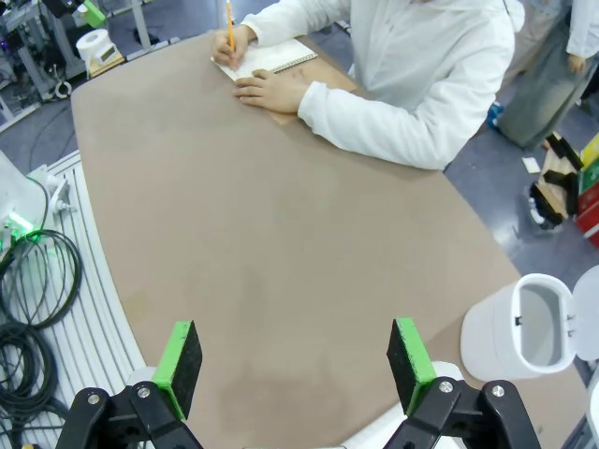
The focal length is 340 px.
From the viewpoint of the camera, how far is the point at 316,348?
1.481ft

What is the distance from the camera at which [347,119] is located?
566 millimetres

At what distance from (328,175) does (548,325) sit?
1.445 feet

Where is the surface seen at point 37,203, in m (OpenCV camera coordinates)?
(-0.617, -0.067, 0.628)

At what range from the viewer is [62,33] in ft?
4.969

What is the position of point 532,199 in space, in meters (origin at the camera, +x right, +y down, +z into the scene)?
(1.291, -0.180, 1.593)

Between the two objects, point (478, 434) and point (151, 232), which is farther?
point (151, 232)

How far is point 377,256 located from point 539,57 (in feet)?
5.631

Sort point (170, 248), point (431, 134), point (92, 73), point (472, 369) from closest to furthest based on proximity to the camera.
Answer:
point (472, 369)
point (170, 248)
point (431, 134)
point (92, 73)

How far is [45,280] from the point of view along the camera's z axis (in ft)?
1.926

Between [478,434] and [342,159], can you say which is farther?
[342,159]

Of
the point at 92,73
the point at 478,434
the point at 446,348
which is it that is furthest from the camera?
the point at 92,73

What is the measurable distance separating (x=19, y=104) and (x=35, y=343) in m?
2.267

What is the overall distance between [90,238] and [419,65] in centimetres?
78.6

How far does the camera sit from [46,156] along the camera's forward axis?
1600 millimetres

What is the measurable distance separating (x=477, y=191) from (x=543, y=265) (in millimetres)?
564

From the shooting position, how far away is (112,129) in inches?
23.55

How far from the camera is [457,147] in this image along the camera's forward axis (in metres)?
0.546

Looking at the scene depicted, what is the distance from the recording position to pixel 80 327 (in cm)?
55.9

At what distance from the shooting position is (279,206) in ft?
1.788

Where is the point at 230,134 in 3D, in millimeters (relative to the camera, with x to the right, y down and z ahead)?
(-130, -181, 606)

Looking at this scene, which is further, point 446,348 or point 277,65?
point 277,65

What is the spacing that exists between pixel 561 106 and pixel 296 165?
1.810m
